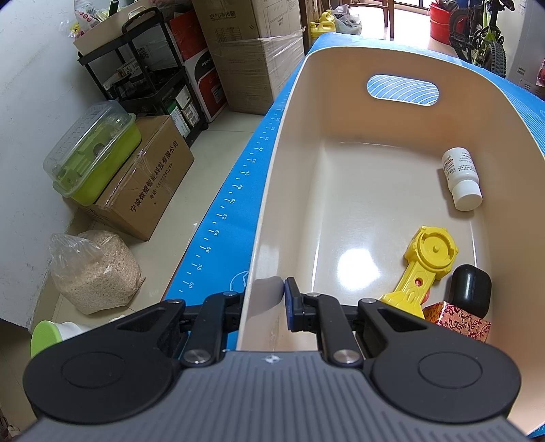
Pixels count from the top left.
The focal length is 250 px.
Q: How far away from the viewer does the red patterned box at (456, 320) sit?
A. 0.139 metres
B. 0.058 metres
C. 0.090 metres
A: A
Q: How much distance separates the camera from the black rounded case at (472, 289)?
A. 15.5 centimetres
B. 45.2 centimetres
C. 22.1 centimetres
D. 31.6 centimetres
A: A
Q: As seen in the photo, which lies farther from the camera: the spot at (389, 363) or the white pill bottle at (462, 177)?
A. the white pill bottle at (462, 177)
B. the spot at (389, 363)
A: A
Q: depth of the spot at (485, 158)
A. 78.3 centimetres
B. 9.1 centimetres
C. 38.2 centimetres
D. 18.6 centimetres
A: D
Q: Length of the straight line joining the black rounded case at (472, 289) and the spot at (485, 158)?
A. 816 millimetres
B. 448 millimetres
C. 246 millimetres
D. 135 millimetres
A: D
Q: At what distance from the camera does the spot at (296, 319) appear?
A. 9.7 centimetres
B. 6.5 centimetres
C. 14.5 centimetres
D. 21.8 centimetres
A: A
